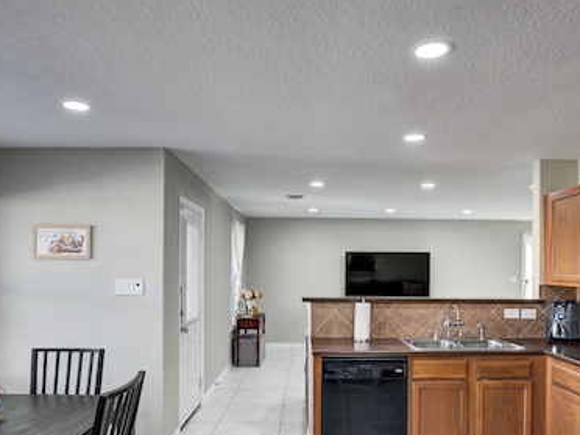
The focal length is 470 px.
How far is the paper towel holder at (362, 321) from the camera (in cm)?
375.0
